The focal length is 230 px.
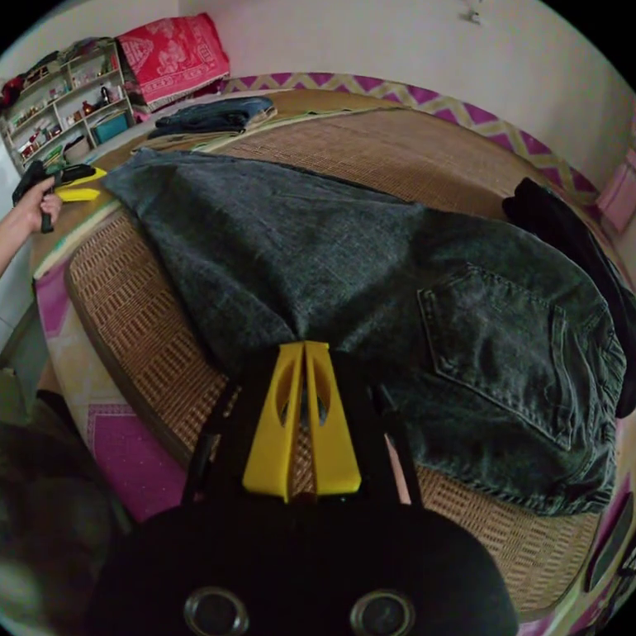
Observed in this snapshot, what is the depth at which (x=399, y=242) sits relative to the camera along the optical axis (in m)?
0.243

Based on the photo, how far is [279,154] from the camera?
388 mm

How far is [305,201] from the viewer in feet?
0.877

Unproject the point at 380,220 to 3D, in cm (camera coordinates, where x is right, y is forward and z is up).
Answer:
(7.1, 25.3, 11.2)

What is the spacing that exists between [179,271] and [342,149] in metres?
0.413

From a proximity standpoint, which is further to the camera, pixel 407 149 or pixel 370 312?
pixel 407 149

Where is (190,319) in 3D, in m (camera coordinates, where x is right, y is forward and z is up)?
(-0.107, 0.180, 0.001)

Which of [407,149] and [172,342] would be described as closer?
[172,342]

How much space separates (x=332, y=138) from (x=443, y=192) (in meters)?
0.298

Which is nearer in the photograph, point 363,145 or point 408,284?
point 408,284

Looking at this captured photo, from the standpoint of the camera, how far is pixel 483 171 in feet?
1.573

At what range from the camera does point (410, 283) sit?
0.214 metres

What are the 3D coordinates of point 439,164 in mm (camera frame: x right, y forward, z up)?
(271, 432, 349)

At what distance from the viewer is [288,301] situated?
0.608 ft

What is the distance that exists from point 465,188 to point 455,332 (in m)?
0.372

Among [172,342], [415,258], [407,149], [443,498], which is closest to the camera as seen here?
[443,498]

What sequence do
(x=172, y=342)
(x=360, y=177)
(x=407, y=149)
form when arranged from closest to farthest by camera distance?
(x=172, y=342) → (x=360, y=177) → (x=407, y=149)

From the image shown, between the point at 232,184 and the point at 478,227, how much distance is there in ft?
1.024

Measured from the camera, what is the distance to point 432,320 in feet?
0.608

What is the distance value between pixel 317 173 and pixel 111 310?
1.040 ft

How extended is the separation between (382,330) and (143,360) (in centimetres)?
19.9

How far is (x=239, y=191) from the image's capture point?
0.885ft

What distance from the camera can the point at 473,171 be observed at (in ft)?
1.495
